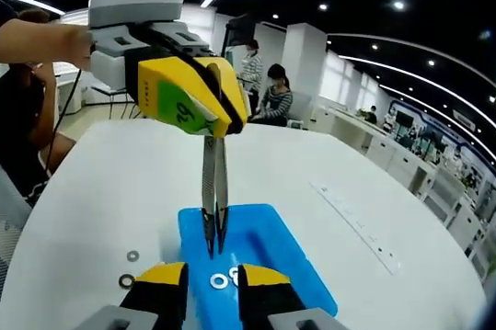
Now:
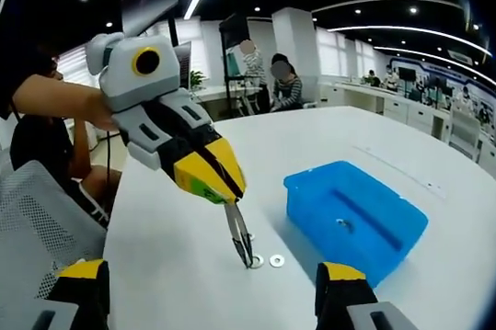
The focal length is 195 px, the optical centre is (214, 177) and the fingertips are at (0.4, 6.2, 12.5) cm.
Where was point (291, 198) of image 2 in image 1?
[182, 233]
